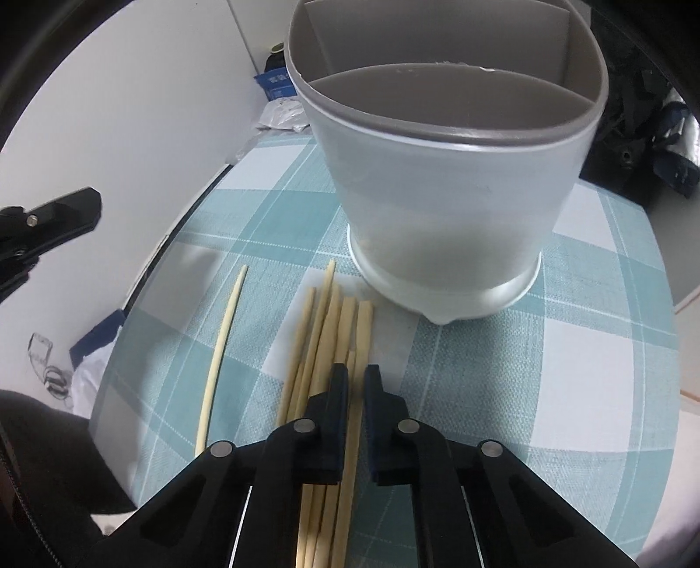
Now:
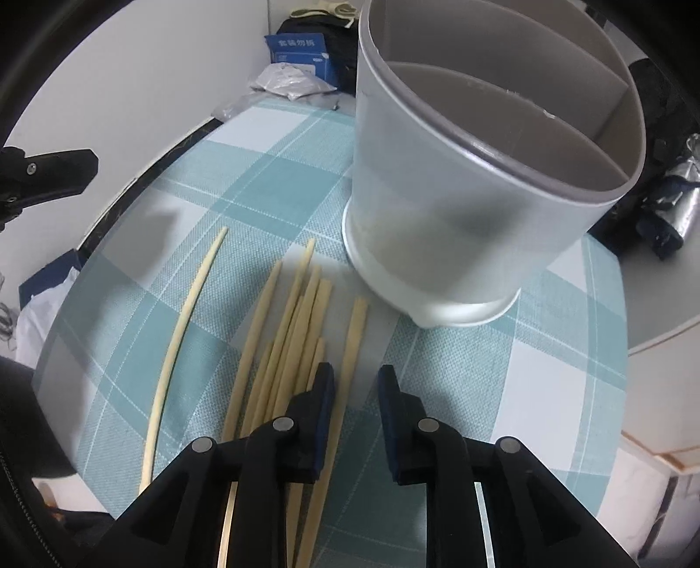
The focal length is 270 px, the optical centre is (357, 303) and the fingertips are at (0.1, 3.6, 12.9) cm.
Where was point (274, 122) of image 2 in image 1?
[275, 158]
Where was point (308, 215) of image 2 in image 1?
[319, 239]
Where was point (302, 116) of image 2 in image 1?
[300, 146]
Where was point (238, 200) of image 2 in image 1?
[254, 238]
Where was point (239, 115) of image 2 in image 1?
[243, 159]
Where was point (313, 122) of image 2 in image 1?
[311, 150]
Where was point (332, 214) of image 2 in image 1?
[341, 233]
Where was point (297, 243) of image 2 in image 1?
[312, 266]
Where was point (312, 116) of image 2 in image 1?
[309, 144]
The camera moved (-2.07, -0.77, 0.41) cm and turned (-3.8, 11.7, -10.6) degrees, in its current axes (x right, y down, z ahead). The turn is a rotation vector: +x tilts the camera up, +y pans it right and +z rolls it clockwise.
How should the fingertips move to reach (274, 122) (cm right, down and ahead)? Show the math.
Match in image 1: (275, 158)
Lens distortion: too large to triangulate
Estimated depth ≈ 19.5 cm
Right of the camera ≈ -7.5 cm
Down from the camera ≈ -16.4 cm
Offset = (right, down, depth) − fingertips = (-7.5, -16.4, 19.5) − (0.1, 3.6, 12.9) = (-7.6, -20.0, 6.6) cm
Between the fingers? no
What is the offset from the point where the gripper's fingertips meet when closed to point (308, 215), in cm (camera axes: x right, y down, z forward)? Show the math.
Match in image 1: (319, 239)
Lens distortion: small
Corrected for the turn = (319, 239) rotated by (3.8, -11.7, 10.6) degrees = (275, 205)
Shift in x = 275 − 308 = -33 px
Pixels from centre = 275 − 357 = -82 px
Depth = (focal length × move right − pixels from centre × move ahead) ÷ shift = (270 × (-2.07) − (-82) × 0.41) ÷ (-33) = (-558.9 − (-33.62)) ÷ (-33) = -525.28 ÷ (-33) = 15.9 cm
Right of the camera ≈ -3.0 cm
Down from the camera ≈ -5.4 cm
Offset = (right, down, depth) − fingertips = (-3.0, -5.4, 15.9) − (0.1, 3.6, 12.9) = (-3.1, -9.0, 3.0) cm
Between the fingers? no
